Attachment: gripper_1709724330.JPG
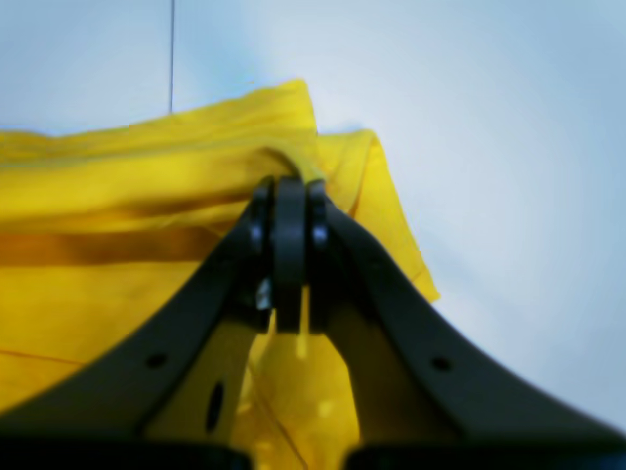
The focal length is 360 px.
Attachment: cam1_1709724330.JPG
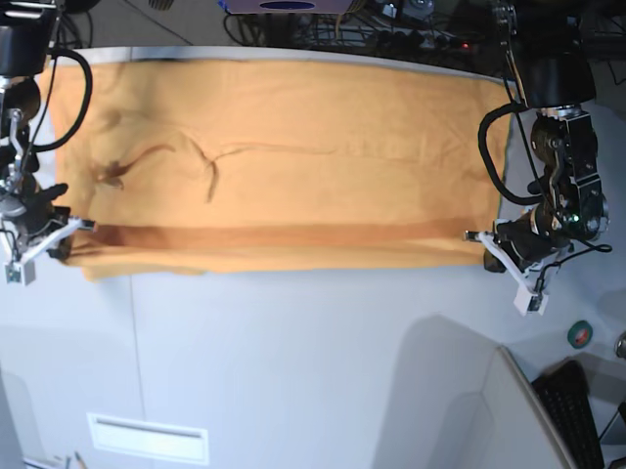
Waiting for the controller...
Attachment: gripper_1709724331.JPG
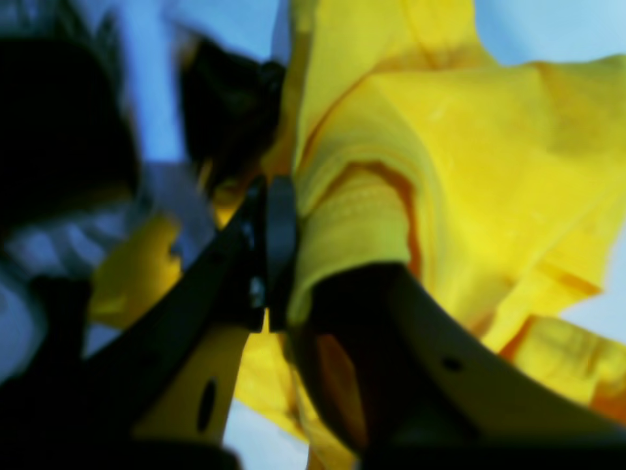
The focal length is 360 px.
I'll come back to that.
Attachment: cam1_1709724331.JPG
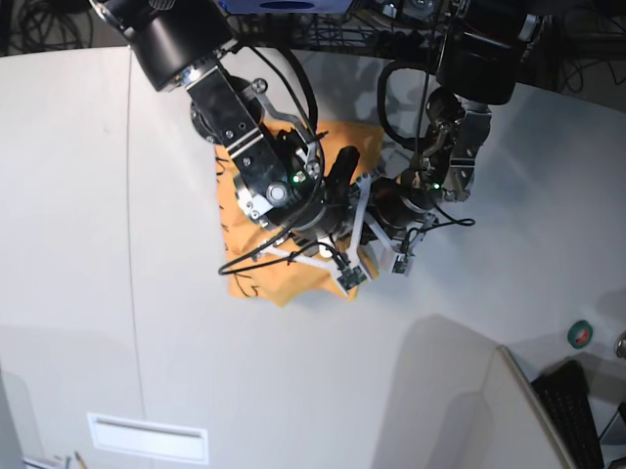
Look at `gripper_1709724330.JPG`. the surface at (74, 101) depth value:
0.19 metres
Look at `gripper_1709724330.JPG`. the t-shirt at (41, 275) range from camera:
0.17 metres
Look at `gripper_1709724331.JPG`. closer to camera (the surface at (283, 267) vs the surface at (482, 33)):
the surface at (283, 267)
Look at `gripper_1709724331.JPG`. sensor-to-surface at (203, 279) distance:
0.08 metres
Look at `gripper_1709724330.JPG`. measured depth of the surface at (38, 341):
0.17 metres
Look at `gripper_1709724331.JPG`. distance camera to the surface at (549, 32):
0.21 metres
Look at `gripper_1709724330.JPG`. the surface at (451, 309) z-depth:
0.18 metres
